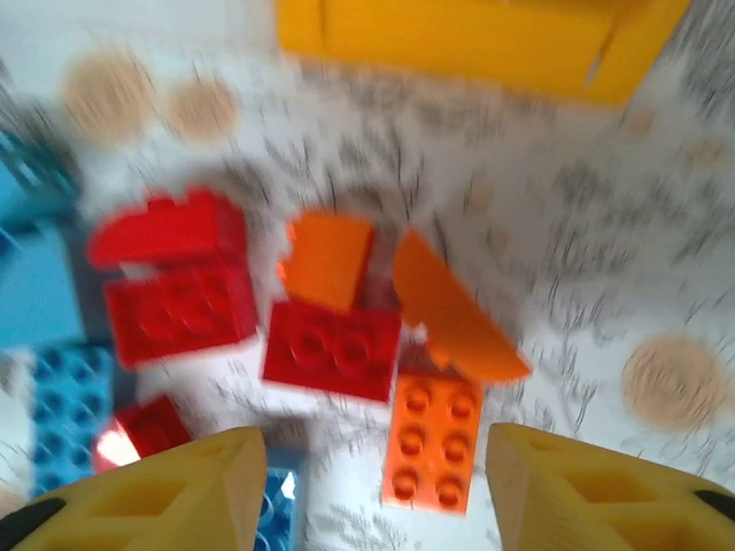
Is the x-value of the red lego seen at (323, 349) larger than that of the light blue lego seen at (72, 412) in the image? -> yes
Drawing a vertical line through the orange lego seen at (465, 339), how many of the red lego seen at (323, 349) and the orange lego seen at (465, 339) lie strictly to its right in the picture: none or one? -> none
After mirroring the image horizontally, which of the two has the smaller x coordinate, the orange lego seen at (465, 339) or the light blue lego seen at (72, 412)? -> the orange lego
